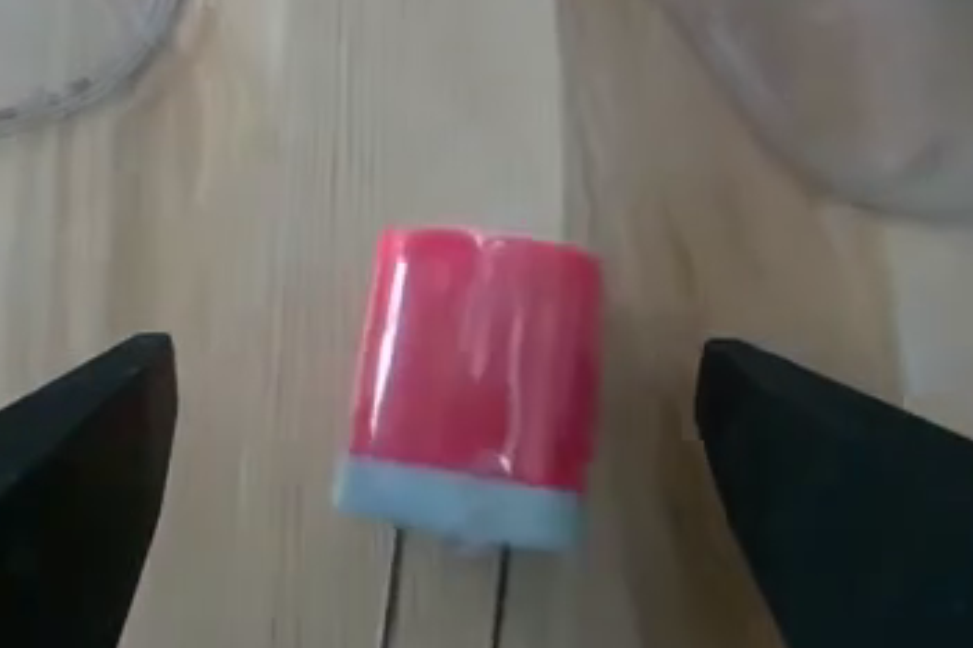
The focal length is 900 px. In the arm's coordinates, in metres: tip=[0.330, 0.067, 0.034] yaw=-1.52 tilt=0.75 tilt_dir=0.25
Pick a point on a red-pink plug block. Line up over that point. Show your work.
Red-pink plug block: at (480, 391)
Going straight down, the gripper lands at: (438, 393)
Offset right in the picture ≈ 0.006 m
Offset up in the picture ≈ -0.001 m
Picture right, in the arm's axes = (cos(yaw), sin(yaw)) = (cos(-1.52), sin(-1.52)) = (0.051, -0.999)
Picture up, in the arm's axes = (-sin(yaw), cos(yaw)) = (0.999, 0.051)
Move = offset right × picture right + offset up × picture up = 0.006 × (0.051, -0.999) + (-0.001) × (0.999, 0.051) = (-0.001, -0.006) m
Goal = tip + move = (0.330, 0.067) + (-0.001, -0.006) = (0.329, 0.061) m
Distance to move = √((-0.001)² + (-0.006)²) = 0.006 m
Lined up already (within 0.02 m)? 0.006 < 0.02, so yes
